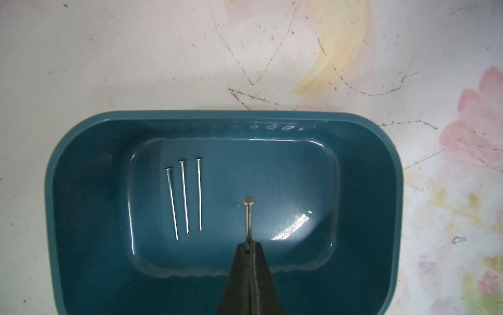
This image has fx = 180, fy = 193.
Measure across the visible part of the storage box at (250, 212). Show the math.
Actual size ~ 24.3 cm
Edge pixels: (45, 212), (402, 212)
Size in the image = 402 - 45 = 357 px
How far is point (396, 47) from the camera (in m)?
0.187
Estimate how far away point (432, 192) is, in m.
0.203
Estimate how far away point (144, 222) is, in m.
0.177
